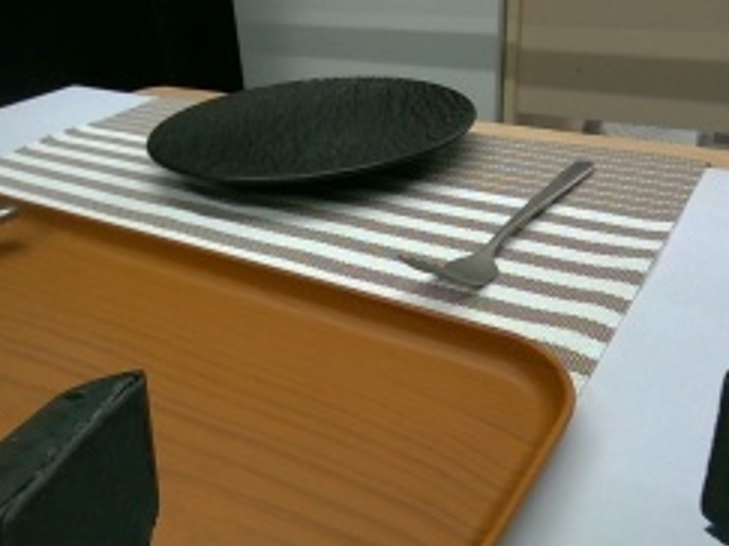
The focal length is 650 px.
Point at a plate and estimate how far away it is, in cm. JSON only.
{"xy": [313, 127], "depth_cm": 44.9}
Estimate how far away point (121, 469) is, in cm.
8.3
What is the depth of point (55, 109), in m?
0.58
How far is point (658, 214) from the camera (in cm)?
32.5
